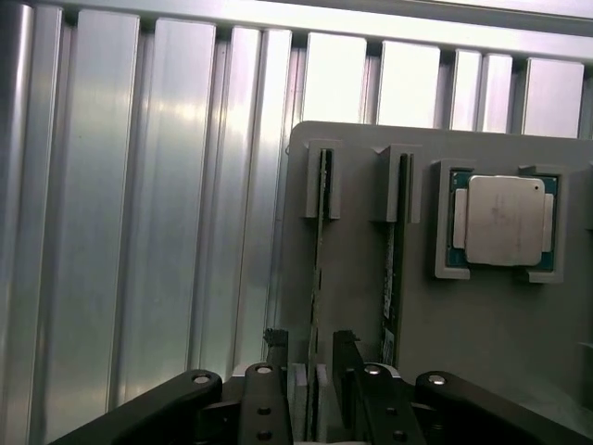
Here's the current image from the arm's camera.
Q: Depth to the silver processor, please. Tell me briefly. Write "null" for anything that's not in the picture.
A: About 17.4 cm from the camera.
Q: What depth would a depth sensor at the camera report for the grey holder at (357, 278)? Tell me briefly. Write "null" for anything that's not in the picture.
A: 18.5 cm.
